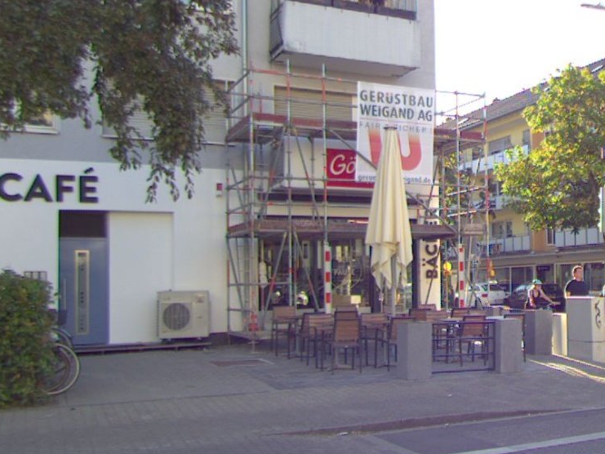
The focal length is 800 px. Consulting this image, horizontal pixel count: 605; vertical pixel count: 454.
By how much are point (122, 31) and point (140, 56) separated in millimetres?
343

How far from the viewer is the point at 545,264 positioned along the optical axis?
48737mm

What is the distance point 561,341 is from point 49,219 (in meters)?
10.4

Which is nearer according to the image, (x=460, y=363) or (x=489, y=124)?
(x=460, y=363)

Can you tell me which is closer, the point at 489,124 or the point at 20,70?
the point at 20,70

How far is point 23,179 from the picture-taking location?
57.3 feet

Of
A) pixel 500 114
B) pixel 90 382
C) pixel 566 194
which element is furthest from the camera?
pixel 500 114

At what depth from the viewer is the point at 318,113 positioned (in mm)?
16740

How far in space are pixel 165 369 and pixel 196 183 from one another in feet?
20.1

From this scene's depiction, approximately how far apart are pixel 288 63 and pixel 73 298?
22.0ft

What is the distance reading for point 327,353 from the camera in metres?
15.2

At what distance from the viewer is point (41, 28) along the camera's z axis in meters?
8.89

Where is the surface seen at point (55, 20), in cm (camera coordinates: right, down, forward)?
(-245, -204, 921)

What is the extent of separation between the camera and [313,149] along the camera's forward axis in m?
17.9

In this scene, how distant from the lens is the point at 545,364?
491 inches

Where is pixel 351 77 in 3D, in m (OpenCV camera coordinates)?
(1.05, -3.00, 17.01)

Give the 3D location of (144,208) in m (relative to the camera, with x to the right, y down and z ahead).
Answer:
(-3.22, -0.36, 18.36)

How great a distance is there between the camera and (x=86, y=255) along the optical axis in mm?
17994

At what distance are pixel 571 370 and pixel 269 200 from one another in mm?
8856

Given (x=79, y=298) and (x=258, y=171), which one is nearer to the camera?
(x=258, y=171)

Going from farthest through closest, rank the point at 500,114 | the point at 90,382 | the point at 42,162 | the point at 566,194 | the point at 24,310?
the point at 500,114 > the point at 566,194 > the point at 42,162 > the point at 90,382 > the point at 24,310

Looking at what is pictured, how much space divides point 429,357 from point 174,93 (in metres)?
6.33

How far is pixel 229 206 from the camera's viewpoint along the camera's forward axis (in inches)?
721
